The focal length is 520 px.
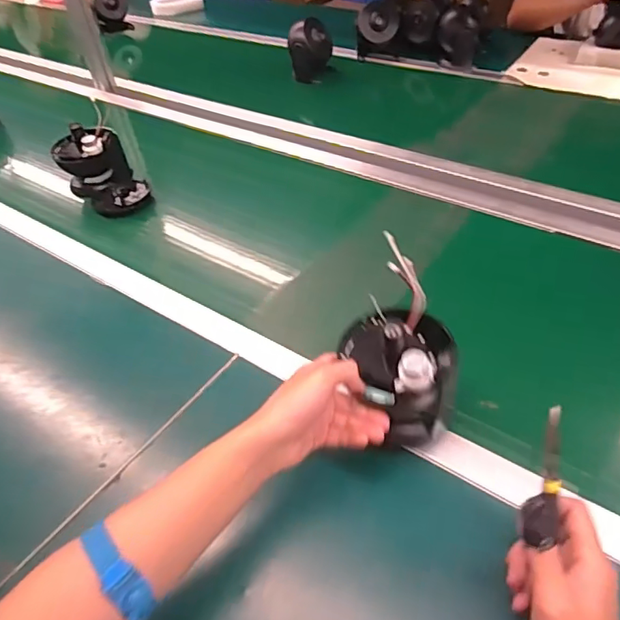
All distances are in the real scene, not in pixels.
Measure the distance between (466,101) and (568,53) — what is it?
25.3cm

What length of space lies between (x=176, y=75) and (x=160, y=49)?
0.10 m

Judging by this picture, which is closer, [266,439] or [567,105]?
[266,439]

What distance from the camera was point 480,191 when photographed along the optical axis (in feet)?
2.79

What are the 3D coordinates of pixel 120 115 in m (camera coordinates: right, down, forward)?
(-0.508, -0.531, 1.424)

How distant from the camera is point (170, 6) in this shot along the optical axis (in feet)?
5.87

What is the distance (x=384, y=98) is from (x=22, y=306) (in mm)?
1001

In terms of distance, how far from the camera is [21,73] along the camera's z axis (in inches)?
74.19

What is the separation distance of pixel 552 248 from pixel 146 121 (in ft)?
3.72

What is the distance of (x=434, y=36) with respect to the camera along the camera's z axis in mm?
1254

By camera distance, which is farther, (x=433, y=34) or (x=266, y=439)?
(x=433, y=34)

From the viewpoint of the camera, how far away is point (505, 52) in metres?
1.37

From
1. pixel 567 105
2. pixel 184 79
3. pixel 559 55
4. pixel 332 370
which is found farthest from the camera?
pixel 184 79

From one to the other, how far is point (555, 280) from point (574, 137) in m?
0.33

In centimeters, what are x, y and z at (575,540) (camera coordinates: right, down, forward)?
(19.7, 16.9, 38.0)

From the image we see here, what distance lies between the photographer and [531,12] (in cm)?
130.9

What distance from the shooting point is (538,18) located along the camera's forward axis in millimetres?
1303

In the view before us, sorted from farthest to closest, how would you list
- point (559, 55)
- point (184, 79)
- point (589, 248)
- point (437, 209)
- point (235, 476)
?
point (184, 79)
point (559, 55)
point (437, 209)
point (589, 248)
point (235, 476)

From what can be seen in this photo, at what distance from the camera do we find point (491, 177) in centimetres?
87.1

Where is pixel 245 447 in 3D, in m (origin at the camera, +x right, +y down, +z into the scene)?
(-0.052, 0.113, 0.441)

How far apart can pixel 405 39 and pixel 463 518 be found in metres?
1.20

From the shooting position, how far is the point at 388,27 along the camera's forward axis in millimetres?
1274

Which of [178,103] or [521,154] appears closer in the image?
[521,154]
